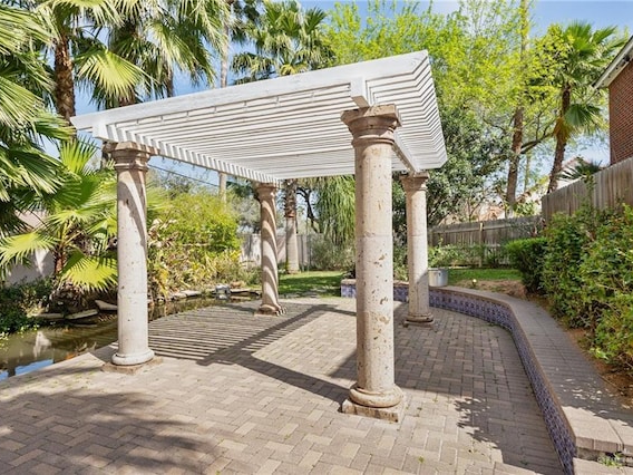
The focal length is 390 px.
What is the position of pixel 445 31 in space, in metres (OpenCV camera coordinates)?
(4.83, -7.74, 14.78)

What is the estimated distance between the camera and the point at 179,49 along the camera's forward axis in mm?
8985

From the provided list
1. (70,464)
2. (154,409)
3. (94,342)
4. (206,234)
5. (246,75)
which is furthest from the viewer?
(246,75)

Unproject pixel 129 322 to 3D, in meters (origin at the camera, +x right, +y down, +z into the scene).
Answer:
(-2.28, 1.04, 4.66)

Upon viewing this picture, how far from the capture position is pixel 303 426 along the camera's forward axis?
3.27 metres

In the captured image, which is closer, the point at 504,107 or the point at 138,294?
the point at 138,294

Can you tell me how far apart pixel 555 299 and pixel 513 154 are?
8.82 meters

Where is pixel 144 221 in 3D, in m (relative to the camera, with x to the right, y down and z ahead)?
(-2.19, -0.21, 4.86)

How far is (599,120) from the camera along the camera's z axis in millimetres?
14466

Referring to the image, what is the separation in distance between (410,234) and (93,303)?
7.29 m

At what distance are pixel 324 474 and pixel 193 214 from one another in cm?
1090

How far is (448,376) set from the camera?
444 cm

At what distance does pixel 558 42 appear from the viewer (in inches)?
567

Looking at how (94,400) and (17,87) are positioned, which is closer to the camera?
(94,400)

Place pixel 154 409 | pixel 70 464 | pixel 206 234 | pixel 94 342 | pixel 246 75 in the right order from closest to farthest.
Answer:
pixel 70 464 < pixel 154 409 < pixel 94 342 < pixel 206 234 < pixel 246 75

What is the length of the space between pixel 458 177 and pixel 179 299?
30.0 feet

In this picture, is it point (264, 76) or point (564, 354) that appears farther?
point (264, 76)

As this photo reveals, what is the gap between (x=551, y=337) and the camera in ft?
15.0

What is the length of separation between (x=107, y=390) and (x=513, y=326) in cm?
563

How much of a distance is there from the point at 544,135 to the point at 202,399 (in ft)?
66.6

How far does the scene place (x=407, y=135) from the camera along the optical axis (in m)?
5.04

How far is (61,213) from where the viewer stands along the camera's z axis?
22.1 feet

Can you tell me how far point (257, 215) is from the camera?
1132 inches
